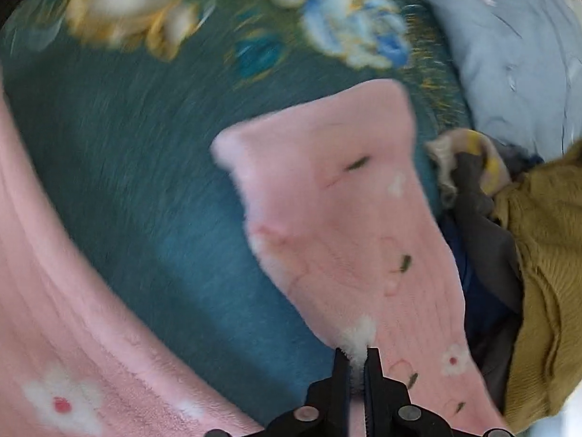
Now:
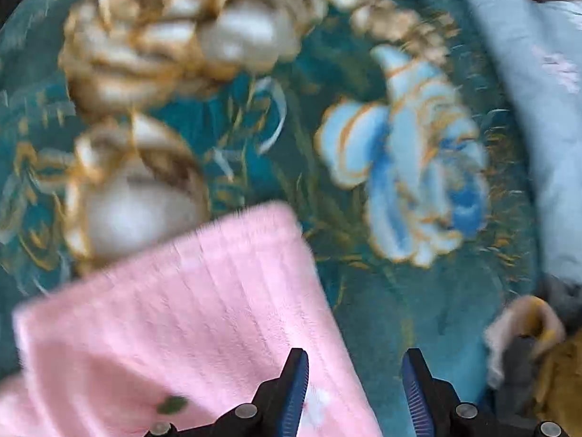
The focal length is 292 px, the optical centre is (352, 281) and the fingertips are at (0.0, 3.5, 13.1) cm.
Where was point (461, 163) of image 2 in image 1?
[384, 22]
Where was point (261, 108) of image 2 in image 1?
out of view
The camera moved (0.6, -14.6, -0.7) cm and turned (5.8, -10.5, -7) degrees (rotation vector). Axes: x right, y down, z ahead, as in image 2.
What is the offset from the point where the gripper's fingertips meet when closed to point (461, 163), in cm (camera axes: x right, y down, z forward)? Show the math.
Match in image 1: (384, 22)
Lens distortion: too large to triangulate
Estimated depth ≈ 25.3 cm
Right of the camera ≈ 10.6 cm
Down from the camera ≈ -11.5 cm
From the fingertips = (right, down, depth) - fingertips = (10.6, -11.5, 25.3) - (0.0, 3.5, 13.1) = (10.6, -15.0, 12.2) cm
Between the fingers? no
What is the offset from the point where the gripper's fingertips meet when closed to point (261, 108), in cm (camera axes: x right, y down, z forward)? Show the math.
Match in image 1: out of view, so can't triangulate
Estimated depth ≈ 14.7 cm
Right of the camera ≈ -5.5 cm
Down from the camera ≈ -10.4 cm
From the fingertips = (right, down, depth) - fingertips = (-5.5, -10.4, 14.7) - (0.0, 3.5, 13.1) = (-5.5, -13.9, 1.6) cm
Between the fingers? no
